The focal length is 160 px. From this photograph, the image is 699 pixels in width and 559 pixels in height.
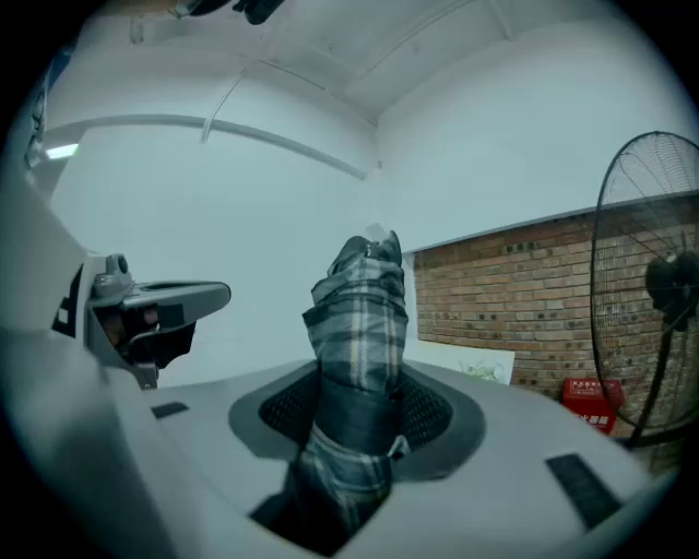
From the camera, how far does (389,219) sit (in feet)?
4.174

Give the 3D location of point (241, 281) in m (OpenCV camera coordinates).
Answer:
(-0.549, 0.016, 0.725)

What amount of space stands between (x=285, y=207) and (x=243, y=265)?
1.398ft

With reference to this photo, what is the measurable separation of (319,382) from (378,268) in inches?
3.20

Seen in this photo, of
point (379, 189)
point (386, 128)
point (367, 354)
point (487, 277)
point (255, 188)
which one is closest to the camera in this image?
point (367, 354)

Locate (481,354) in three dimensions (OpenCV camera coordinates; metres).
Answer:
(0.622, 0.372, 0.641)

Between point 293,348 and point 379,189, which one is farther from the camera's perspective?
point 379,189

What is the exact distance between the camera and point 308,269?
965 mm

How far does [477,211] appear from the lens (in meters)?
0.818

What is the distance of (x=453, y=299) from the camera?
1.077 metres

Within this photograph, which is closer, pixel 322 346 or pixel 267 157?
pixel 322 346

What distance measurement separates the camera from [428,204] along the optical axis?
42.44 inches

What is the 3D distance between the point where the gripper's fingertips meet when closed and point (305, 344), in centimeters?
89.2

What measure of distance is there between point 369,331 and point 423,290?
4.327 feet

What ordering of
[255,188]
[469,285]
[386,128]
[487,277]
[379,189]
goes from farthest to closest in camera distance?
[386,128]
[379,189]
[469,285]
[487,277]
[255,188]

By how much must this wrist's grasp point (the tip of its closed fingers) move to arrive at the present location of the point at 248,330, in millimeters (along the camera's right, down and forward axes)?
(-509, 205, 607)

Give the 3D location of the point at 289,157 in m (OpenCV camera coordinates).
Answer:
(-0.433, -0.826, 0.945)

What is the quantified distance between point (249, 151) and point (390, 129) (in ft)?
4.564

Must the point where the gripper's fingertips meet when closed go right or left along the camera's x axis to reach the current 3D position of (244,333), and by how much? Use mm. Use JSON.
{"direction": "left", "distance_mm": 525}

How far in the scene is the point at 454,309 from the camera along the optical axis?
106.5 centimetres

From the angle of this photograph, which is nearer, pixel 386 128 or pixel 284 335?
pixel 284 335

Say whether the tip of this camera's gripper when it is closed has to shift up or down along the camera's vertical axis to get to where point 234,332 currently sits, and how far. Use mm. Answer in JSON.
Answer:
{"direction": "down", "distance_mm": 209}

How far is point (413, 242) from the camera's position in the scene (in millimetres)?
1193

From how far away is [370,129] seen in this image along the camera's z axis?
148.0cm

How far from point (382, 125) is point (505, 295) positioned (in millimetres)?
1996

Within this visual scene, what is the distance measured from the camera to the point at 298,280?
0.918 m

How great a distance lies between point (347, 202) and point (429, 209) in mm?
621
